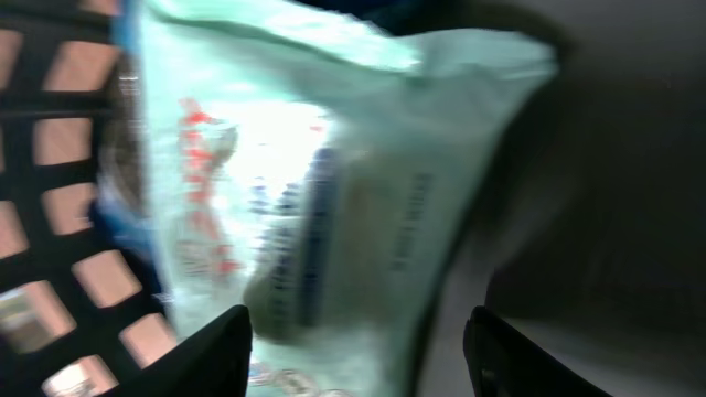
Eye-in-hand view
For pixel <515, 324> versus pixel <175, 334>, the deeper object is pixel <175, 334>.
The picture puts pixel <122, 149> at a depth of 3.9 inches.
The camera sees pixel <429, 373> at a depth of 4.7 inches.
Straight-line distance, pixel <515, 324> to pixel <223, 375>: 3.1 inches.
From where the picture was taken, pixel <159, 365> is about 2.5 inches away.
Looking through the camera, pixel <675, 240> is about 3.1 inches away.
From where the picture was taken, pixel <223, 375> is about 3.2 inches away.
